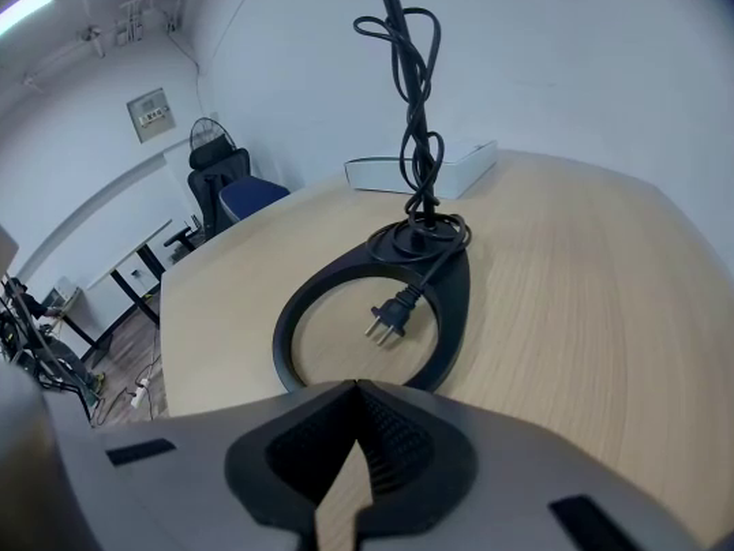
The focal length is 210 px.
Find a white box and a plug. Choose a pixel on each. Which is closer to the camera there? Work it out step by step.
White box: pixel (467, 161), depth: about 28.9 cm
Plug: pixel (394, 311), depth: about 14.1 cm
Comparison: 14.1 < 28.9
Closer: plug
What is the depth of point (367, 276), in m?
0.20
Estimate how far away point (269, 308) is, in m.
0.21
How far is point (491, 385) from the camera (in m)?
0.11
